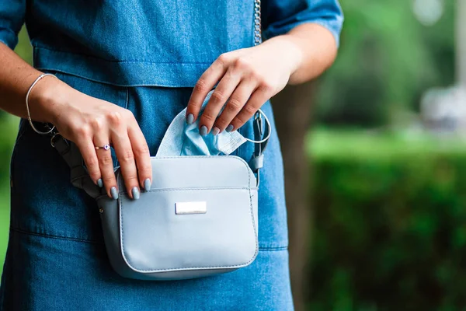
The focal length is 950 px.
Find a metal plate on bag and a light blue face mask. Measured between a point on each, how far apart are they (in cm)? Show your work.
Metal plate on bag: at (190, 207), depth ≈ 108.1 cm
Light blue face mask: at (198, 142), depth ≈ 112.5 cm
Offset in the image plane ≈ 7.5 cm
Depth offset = 112.5 - 108.1 = 4.4 cm
Total distance = √(offset in the image plane² + depth offset²) = √(7.5² + 4.4²) = 8.7 cm
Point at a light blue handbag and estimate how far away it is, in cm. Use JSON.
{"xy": [180, 213], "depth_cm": 107.7}
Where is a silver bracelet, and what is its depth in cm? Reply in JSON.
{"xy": [27, 104], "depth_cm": 108.1}
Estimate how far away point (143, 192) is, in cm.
107.6
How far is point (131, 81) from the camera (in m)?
1.120
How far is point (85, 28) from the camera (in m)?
1.123
